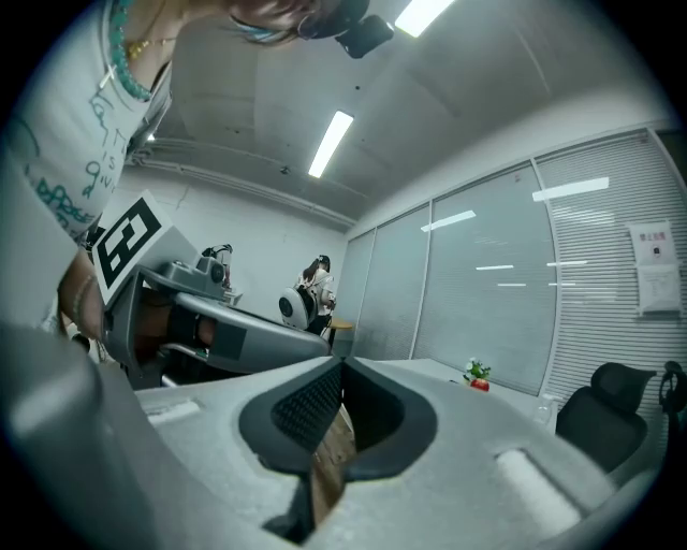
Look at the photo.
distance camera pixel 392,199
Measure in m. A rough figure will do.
It's roughly 2.45 m from the lens.
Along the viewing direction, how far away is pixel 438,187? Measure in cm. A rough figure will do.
Looks like 162 cm.
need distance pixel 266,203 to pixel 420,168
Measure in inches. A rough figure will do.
I'd say 119 in.
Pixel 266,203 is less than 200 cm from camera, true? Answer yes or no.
No.
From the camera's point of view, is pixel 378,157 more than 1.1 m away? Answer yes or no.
Yes.
